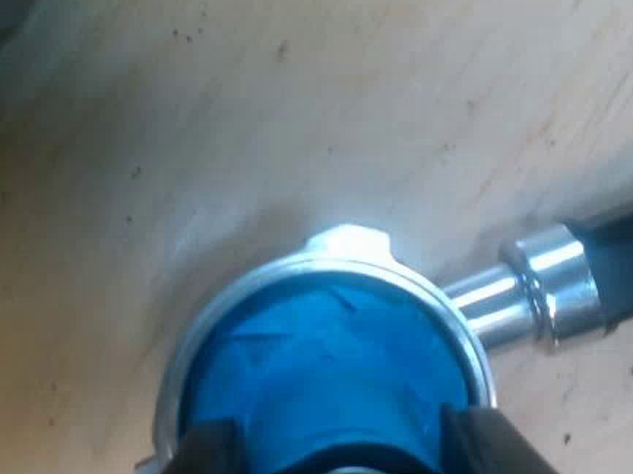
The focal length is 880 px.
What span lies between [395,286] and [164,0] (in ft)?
0.26

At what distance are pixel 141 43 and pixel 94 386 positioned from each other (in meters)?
0.07

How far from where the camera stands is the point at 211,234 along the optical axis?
18.5cm

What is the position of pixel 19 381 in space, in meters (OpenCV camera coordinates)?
(-0.060, 0.029, 0.179)

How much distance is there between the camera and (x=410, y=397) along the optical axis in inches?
4.83

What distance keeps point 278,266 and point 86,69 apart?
0.203 ft

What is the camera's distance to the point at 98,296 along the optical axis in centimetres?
18.1

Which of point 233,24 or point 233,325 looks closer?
point 233,325

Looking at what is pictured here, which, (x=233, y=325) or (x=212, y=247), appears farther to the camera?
(x=212, y=247)

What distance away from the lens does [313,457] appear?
0.314ft

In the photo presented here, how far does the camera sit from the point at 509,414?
0.20 metres

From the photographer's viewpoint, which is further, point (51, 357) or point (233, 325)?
point (51, 357)

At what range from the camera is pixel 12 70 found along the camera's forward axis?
178 mm

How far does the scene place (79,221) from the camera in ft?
0.59

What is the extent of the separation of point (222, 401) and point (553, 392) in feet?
0.32

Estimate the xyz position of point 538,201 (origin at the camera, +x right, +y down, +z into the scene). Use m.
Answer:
(0.049, -0.008, 0.198)

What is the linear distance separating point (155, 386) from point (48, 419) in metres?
0.02

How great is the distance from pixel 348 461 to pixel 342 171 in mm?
102

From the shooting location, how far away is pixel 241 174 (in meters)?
0.19

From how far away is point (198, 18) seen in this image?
0.18 metres

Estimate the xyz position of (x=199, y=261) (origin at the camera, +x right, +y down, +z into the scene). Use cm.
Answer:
(-2.5, 0.5, 18.5)
